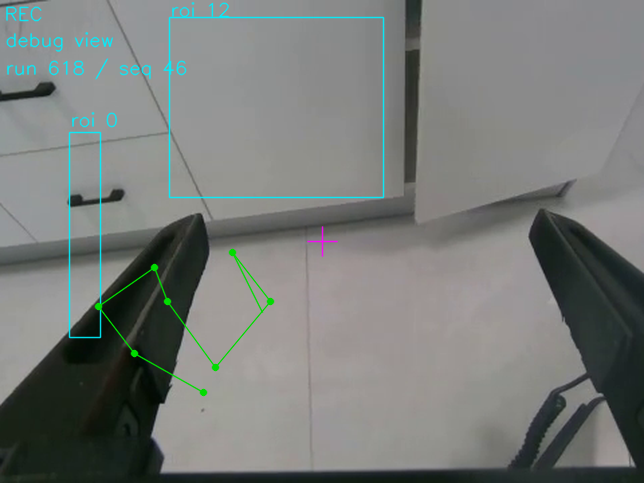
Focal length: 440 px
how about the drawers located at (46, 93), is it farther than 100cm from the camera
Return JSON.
{"result": false}
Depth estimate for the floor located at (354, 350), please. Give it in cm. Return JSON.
{"result_cm": 79.0}
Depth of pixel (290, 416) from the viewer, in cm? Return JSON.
{"result_cm": 73.0}
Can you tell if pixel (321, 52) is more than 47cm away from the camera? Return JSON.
{"result": true}
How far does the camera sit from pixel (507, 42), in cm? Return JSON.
{"result_cm": 64.0}
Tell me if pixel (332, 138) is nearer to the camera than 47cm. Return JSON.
{"result": false}
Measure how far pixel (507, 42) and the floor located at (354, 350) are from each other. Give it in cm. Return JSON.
{"result_cm": 55.5}
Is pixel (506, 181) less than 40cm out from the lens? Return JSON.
{"result": false}
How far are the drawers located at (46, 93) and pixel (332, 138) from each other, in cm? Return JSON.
{"result_cm": 43.7}
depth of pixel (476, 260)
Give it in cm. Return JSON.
{"result_cm": 88.1}
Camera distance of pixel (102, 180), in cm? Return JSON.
{"result_cm": 81.6}
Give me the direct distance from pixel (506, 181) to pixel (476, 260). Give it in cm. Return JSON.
{"result_cm": 16.5}
